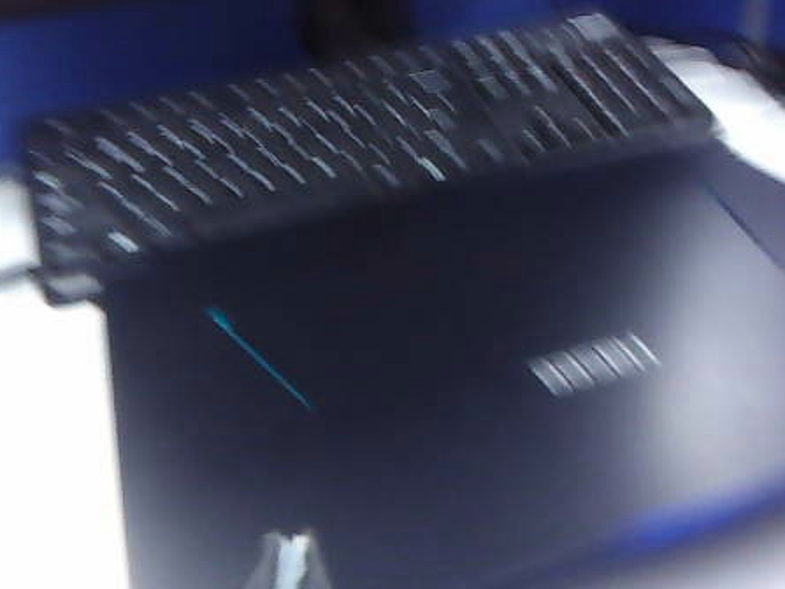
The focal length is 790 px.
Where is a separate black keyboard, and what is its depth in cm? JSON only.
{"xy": [144, 178], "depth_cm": 47.3}
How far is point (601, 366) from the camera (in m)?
0.306
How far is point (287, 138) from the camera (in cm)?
50.3
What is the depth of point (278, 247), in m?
0.403
